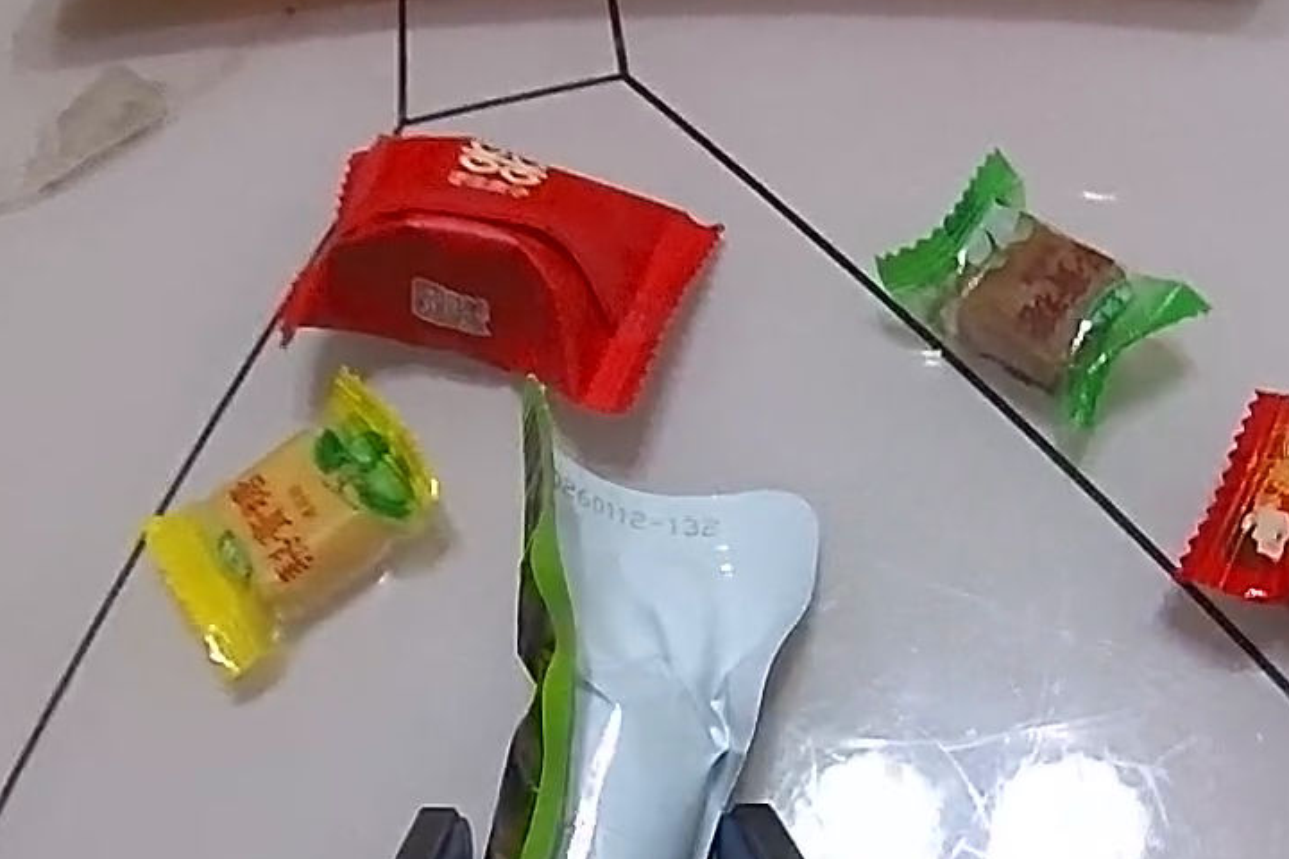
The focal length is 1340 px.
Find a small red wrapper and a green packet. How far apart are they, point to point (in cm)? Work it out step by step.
Small red wrapper: pixel (462, 244), depth ≈ 20.2 cm
Green packet: pixel (1019, 292), depth ≈ 19.3 cm
Difference in the image plane ≈ 8.5 cm
Depth difference = 20.2 - 19.3 = 0.9 cm
Distance = √(difference in the image plane² + depth difference²) = √(8.5² + 0.9²) = 8.5 cm
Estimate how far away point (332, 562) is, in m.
0.20
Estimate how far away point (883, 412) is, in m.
0.21
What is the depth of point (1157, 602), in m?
0.18
